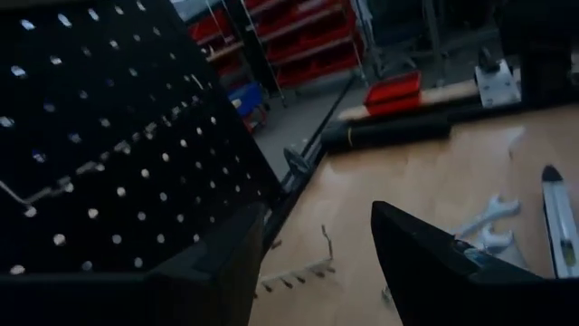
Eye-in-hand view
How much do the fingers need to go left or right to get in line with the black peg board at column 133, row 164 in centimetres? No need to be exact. Left: 18 cm
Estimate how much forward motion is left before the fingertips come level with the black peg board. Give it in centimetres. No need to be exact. ~19 cm
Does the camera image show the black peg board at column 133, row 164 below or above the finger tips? Above
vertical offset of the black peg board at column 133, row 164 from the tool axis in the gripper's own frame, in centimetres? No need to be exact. Down: 5 cm
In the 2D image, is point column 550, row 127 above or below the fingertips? Above
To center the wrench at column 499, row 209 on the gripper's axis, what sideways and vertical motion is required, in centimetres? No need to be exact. Right: 21 cm, down: 10 cm
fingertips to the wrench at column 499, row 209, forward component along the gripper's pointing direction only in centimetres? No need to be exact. ~18 cm
